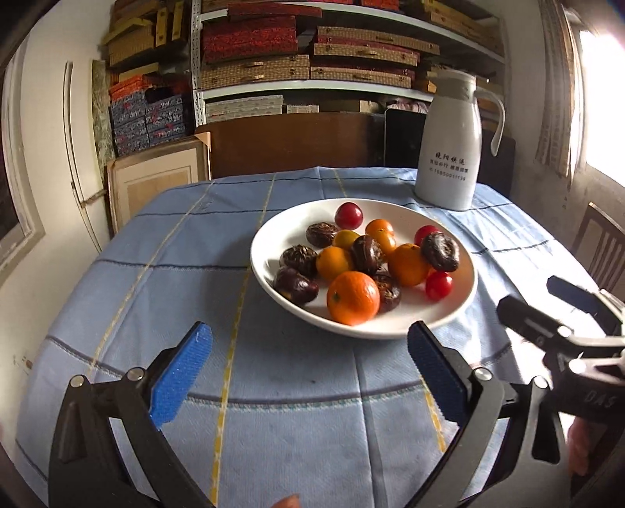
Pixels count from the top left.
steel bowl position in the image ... Steel bowl not found.
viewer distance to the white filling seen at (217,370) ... No white filling visible.
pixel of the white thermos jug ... (449,141)
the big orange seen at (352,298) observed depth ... 17.2 cm.
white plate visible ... YES.
